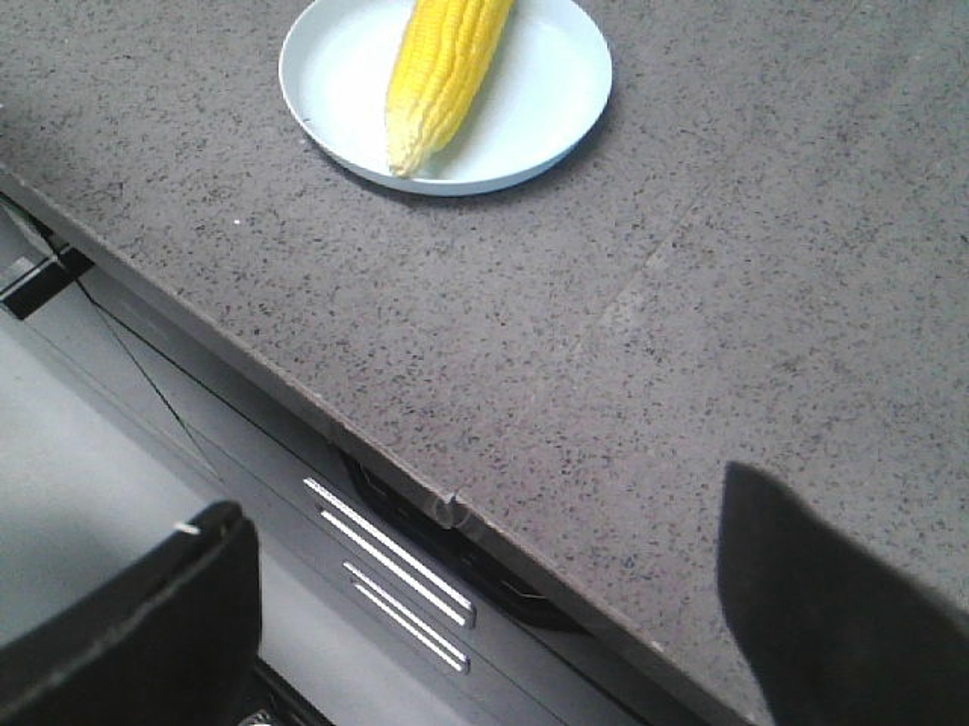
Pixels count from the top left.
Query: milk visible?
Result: no
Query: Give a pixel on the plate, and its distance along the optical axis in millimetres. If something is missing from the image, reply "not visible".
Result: (x=553, y=91), 432 mm
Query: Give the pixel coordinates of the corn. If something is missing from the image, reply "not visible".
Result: (x=441, y=68)
